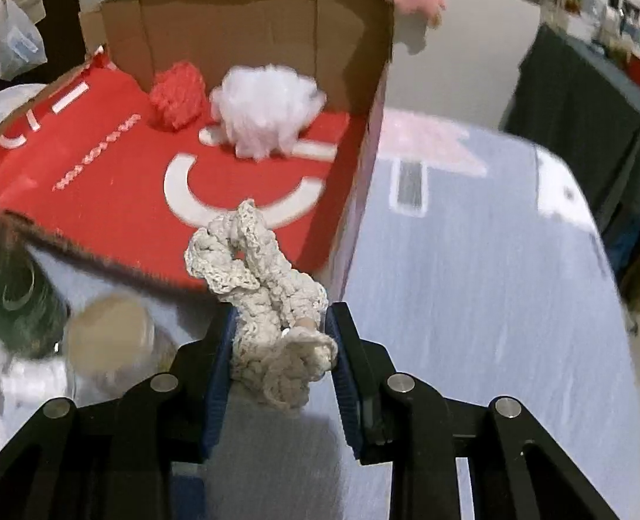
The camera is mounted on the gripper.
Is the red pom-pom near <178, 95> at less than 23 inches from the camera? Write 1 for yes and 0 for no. 1
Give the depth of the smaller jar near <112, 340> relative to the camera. In this image, the depth of the smaller jar near <112, 340> is roughly 4.6 inches.
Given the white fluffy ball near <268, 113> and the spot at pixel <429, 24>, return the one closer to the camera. From the camera's viewpoint, the closer of the white fluffy ball near <268, 113> and the spot at pixel <429, 24> is the white fluffy ball near <268, 113>.
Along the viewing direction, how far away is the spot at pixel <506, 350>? The spot at pixel <506, 350> sits 8.0 inches from the camera.
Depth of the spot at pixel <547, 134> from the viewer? Relative to the camera, the spot at pixel <547, 134> sits at a depth of 33.1 inches.
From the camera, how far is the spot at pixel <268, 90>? The range from the camera to the spot at pixel <268, 90> is 10.9 inches.
